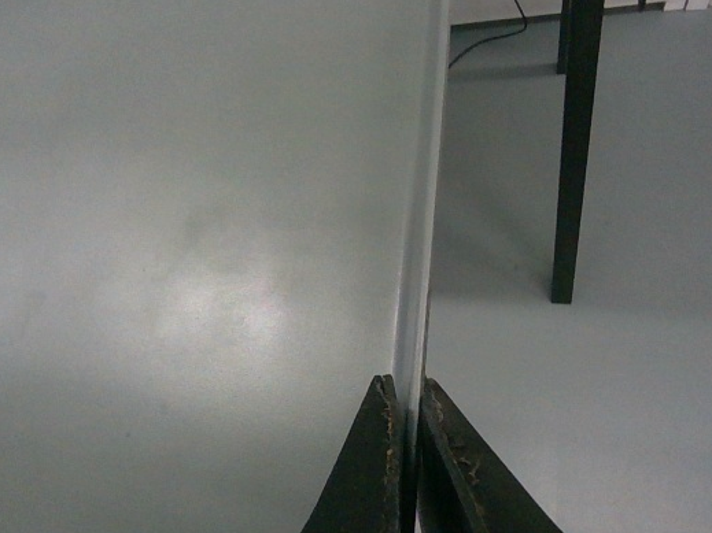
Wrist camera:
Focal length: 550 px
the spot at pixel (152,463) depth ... 11.8 cm
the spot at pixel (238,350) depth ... 12.2 cm
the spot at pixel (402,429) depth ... 9.0 cm
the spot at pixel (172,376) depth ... 12.5 cm
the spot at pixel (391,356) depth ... 10.9 cm
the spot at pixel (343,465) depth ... 7.5 cm
